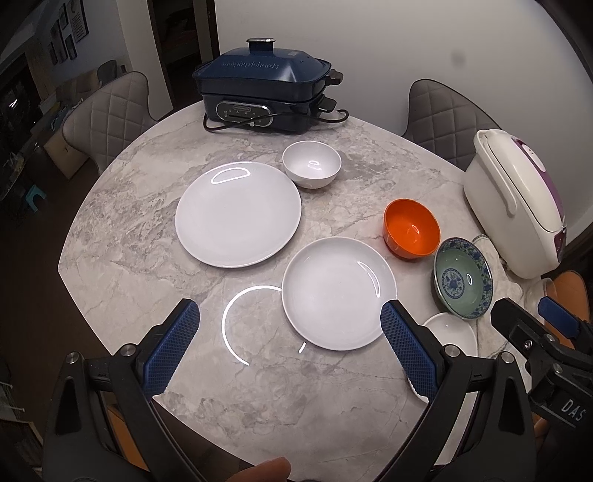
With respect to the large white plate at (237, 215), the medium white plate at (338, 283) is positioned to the right in the frame.
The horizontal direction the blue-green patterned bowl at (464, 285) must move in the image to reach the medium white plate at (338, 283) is left.
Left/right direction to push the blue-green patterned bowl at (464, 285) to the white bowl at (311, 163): left.
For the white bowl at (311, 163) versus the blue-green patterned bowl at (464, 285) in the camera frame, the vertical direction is up.
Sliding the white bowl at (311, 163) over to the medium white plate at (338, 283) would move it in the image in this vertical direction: down.
